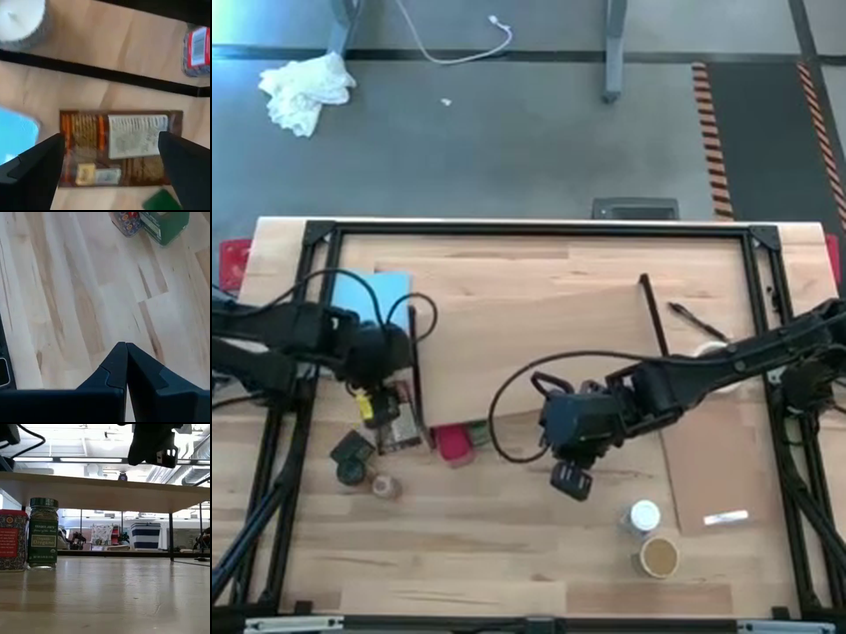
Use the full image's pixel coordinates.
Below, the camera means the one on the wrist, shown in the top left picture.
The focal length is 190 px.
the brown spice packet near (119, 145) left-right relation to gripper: right
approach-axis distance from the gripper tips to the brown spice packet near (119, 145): 5.6 cm
